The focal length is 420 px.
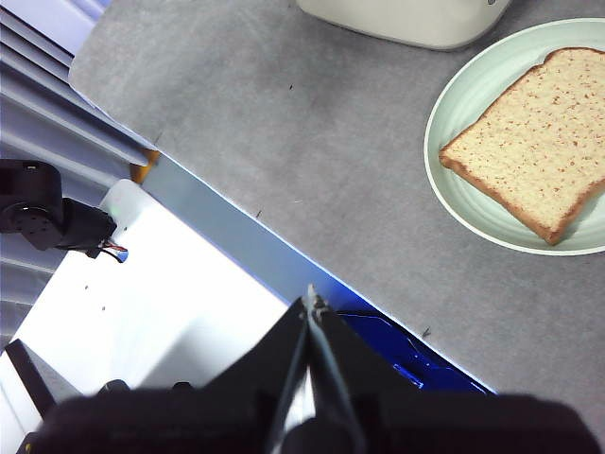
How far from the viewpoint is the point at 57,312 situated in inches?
22.99

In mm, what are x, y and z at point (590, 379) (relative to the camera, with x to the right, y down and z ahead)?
(192, 106, 293)

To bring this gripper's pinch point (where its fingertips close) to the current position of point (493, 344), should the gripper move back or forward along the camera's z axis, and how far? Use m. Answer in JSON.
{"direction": "forward", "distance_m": 0.193}

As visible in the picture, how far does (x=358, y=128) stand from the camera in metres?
0.437

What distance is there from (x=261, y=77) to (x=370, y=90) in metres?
0.154

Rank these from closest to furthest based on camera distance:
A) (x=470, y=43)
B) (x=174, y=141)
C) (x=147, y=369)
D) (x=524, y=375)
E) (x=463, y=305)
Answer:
1. (x=524, y=375)
2. (x=463, y=305)
3. (x=470, y=43)
4. (x=147, y=369)
5. (x=174, y=141)

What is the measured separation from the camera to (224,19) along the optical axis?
592 mm

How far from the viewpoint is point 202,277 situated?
486mm

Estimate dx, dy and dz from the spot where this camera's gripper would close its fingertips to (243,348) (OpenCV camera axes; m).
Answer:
(-0.068, 0.100, 0.304)

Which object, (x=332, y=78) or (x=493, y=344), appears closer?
(x=493, y=344)

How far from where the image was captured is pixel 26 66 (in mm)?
1246

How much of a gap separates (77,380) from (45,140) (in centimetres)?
111.4

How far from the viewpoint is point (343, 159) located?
0.435 meters

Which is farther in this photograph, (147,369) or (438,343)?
(147,369)

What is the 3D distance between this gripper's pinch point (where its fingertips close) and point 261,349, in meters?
0.041

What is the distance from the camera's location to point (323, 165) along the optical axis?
44.4cm

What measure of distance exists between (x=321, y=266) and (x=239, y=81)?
276 millimetres

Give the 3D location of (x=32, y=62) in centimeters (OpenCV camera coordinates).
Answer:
(-81.6, -47.9, 125.5)

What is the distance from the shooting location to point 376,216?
1.312ft

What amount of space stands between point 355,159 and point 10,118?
1.287 meters

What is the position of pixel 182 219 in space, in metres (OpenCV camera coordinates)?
(-0.158, -0.007, 0.529)

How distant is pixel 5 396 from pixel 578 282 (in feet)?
2.167

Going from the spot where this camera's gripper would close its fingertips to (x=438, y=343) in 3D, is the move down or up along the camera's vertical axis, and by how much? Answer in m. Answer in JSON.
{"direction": "down", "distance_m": 0.070}

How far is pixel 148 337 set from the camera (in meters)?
0.502

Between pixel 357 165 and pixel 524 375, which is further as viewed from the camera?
pixel 357 165

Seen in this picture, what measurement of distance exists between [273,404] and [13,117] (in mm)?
1536

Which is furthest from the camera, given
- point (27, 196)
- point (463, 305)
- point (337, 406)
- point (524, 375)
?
point (27, 196)
